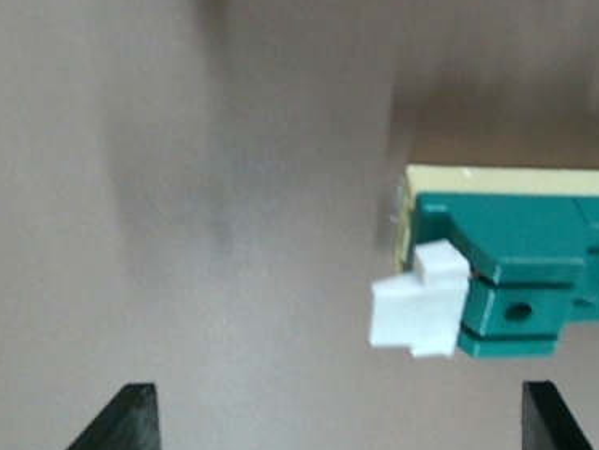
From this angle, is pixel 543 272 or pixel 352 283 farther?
pixel 352 283

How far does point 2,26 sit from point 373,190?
0.392ft

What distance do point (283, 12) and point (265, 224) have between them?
0.08 m

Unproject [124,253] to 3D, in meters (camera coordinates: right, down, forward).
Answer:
(-0.060, 0.009, 0.227)

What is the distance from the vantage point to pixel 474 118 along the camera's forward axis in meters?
0.19

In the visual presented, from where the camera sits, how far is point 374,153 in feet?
0.66

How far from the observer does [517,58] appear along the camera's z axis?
181 mm

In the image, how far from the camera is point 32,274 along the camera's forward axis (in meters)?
0.23

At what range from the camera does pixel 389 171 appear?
0.21 meters

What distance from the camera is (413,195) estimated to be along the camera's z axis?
0.20m

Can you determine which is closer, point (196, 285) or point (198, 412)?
point (196, 285)

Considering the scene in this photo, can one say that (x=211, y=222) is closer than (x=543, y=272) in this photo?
No

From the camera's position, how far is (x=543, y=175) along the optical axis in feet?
0.66

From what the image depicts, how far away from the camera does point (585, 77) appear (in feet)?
0.60

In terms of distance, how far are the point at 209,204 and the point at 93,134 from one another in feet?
0.14

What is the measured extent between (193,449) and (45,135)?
0.17 meters

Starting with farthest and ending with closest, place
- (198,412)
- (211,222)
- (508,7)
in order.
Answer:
1. (198,412)
2. (211,222)
3. (508,7)

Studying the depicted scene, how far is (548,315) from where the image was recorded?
18.3cm

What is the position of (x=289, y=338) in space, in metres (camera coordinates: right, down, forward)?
(-0.003, 0.045, 0.255)

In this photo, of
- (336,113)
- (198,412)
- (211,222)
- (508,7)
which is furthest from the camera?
(198,412)

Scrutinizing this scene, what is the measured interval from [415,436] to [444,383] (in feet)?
0.13

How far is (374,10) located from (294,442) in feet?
0.67

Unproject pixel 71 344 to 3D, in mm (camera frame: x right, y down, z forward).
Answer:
(-86, 45, 255)
